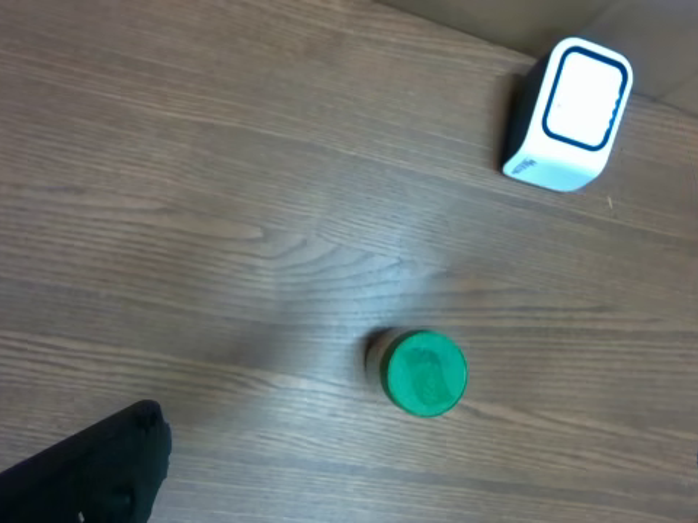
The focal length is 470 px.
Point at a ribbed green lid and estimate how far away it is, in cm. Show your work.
Position in the image: (423, 363)
Edges: (394, 342), (454, 403)
Size in pixels = √((454 − 394)² + (403 − 342)²) = 86 px
Physical size ≈ 6.7 cm
Depth = focal length × physical size ÷ size in pixels = 470 × 6.7 ÷ 86 = 36.6 cm
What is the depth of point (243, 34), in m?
0.44
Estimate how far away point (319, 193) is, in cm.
44.6
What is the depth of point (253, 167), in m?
0.43
